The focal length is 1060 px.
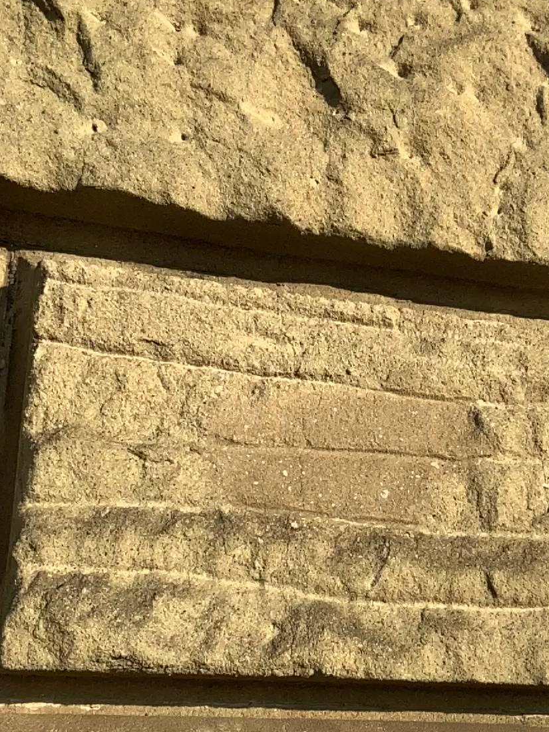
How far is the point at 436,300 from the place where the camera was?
1343 mm

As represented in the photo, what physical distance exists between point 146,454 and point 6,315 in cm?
24

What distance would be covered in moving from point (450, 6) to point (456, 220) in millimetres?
297

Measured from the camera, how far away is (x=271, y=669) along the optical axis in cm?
104

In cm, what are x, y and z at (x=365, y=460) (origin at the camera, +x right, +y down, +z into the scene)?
(10, 10, 117)

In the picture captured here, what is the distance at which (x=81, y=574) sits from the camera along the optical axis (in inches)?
40.6

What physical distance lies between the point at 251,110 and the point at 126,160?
0.17 metres

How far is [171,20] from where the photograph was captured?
128cm

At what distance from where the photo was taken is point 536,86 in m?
1.38

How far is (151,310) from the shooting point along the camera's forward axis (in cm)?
118

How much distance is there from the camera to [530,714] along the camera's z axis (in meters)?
1.20

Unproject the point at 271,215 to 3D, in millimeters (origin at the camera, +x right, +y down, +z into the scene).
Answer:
(-3, -171, 1234)

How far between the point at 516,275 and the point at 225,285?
1.26ft

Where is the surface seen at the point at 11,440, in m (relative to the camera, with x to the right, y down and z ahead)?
(-0.28, 0.08, 1.14)

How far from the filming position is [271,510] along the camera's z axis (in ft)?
3.65

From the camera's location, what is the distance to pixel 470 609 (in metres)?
1.11
